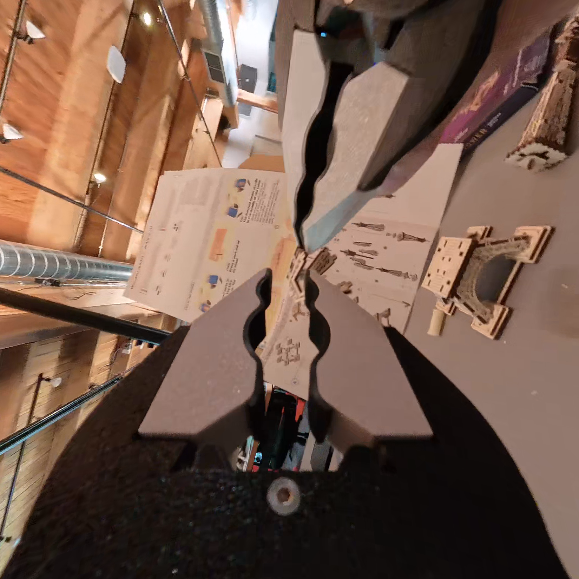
Need depth of point [281, 465] from the camera. Use m. 1.97 m.
At what distance from the camera does point [80, 71] appear (m)? 2.97 m.
What is the depth value of point [567, 448] (m)? 0.15 m.
Depth reading at point [49, 25] (m)? 2.68 m.
Which one is closer up, point [252, 341] or point [294, 421]? Point [252, 341].
What's the camera depth reading for point [341, 303] (m)? 0.11 m.
Taking depth into account, what's the distance between point [567, 448] and point [341, 303] (m)? 0.15 m.
